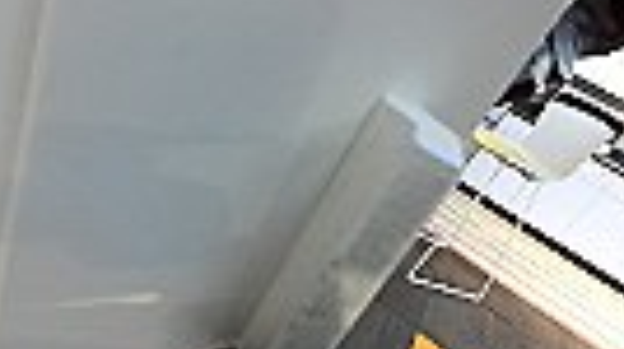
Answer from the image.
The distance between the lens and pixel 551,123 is 7.0 ft.
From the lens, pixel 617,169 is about 12.2 ft away.
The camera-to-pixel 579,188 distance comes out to 12.5 ft.
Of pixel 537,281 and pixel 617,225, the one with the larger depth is pixel 617,225.
